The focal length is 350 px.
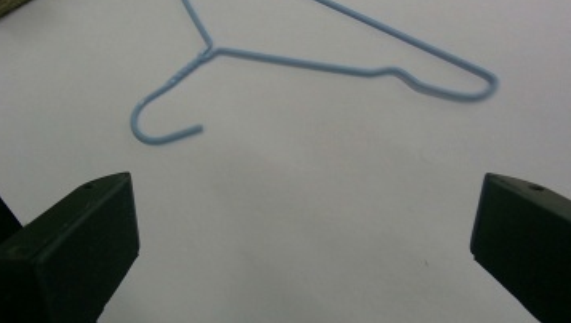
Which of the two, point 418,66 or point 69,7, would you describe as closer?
point 418,66

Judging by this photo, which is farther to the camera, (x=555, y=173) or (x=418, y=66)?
(x=418, y=66)

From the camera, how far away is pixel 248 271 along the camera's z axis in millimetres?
205

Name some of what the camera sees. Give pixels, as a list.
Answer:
- hanger (211, 50)

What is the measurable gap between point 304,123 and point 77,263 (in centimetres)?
20.2

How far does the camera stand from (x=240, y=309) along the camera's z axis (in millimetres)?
195

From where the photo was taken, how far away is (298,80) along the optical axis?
0.273 metres

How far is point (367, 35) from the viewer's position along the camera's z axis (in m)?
0.291

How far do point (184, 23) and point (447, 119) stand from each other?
9.25 inches

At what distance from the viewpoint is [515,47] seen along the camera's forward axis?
0.904 feet

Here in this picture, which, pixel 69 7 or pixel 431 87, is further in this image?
pixel 69 7

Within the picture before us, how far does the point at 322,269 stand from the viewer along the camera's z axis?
0.203m

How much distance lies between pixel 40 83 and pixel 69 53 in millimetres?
38

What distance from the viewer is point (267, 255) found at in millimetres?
209

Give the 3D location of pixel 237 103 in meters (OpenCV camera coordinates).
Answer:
(-0.037, -0.045, 0.266)

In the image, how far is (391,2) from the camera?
1.012ft

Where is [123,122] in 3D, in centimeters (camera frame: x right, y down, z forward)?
(-12.5, -3.0, 26.4)

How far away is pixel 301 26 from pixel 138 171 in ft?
0.593
